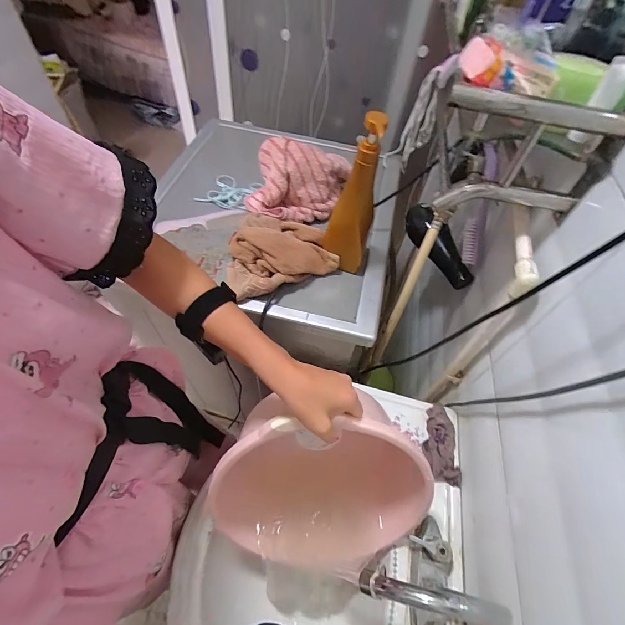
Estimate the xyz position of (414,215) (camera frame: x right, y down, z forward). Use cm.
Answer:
(25.5, -24.3, 84.0)

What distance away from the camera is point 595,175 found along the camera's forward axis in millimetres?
424

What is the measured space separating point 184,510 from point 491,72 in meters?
0.733

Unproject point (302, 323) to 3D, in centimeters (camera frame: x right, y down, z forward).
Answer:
(-1.9, 2.0, 61.5)

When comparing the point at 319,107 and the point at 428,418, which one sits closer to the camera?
the point at 428,418

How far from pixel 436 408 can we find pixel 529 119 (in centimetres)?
50.2

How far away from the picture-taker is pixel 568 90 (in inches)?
16.09

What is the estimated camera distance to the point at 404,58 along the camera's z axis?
3.325ft

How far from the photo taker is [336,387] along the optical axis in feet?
1.218

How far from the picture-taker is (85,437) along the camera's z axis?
322 millimetres

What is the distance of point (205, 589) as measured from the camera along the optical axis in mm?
546

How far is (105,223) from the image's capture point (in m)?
0.279

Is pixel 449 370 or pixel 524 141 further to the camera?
pixel 449 370

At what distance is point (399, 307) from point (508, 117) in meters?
0.369

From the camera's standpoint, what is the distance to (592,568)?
505mm

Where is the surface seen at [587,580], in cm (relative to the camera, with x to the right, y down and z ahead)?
(40.9, 40.0, 49.8)

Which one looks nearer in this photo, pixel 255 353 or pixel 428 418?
pixel 255 353

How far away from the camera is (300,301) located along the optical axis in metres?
0.643

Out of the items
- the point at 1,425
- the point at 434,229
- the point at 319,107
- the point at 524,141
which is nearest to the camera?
the point at 1,425

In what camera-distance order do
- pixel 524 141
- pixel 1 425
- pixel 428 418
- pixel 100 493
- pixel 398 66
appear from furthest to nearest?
1. pixel 398 66
2. pixel 428 418
3. pixel 524 141
4. pixel 100 493
5. pixel 1 425

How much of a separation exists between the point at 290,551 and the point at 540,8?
2.771ft

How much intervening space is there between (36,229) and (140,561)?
372mm

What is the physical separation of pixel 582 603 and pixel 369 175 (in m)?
0.716
